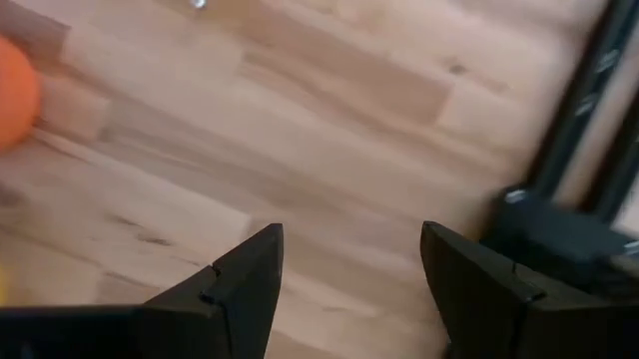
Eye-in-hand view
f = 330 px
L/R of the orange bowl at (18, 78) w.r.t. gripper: Left.
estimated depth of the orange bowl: 23.8 cm.
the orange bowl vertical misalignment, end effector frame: 4.3 cm up.
